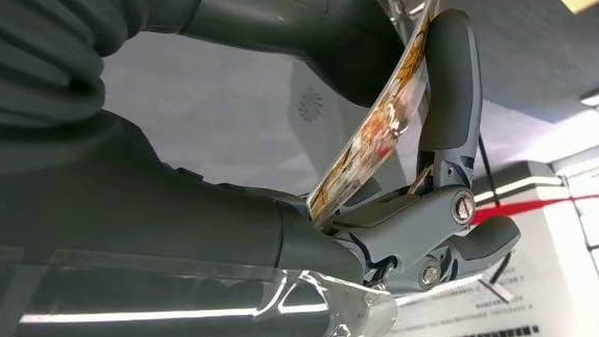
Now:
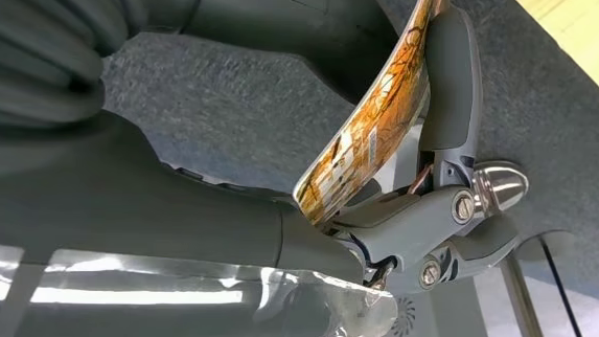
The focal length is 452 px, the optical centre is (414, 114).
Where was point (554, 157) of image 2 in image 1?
out of view
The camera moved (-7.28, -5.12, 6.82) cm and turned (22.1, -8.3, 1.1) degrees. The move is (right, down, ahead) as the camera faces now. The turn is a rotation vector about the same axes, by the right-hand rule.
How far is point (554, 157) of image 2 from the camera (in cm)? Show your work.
Match in image 1: out of view, so can't triangulate
Depth by eye ≈ 166.9 cm
